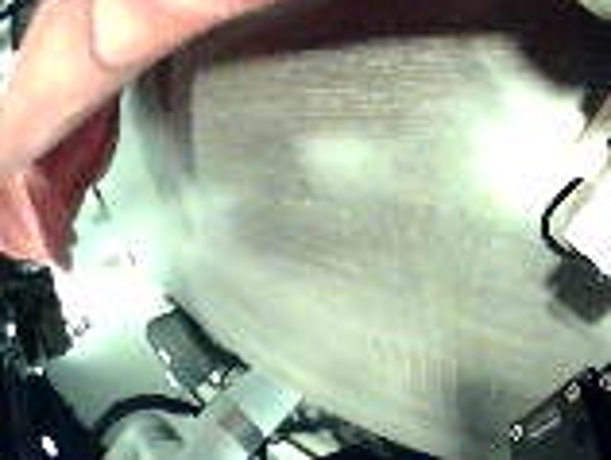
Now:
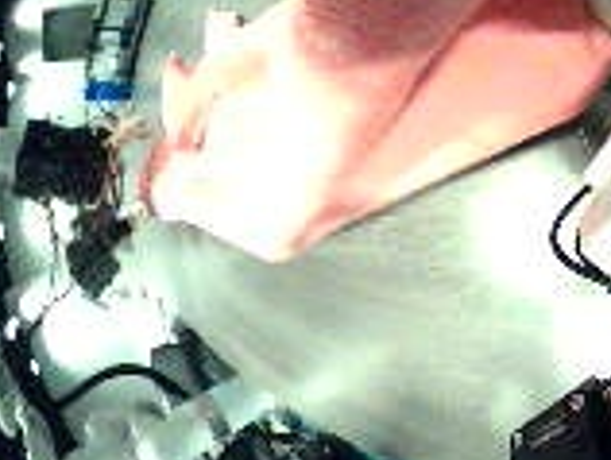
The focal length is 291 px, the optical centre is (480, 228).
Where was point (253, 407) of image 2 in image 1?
[280, 405]
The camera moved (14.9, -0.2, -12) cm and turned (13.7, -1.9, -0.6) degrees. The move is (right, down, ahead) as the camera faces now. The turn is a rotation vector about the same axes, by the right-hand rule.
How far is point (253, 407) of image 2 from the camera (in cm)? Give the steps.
Same point in image 1: (280, 405)
Lens distortion: too large to triangulate
Estimated depth ≈ 42.2 cm
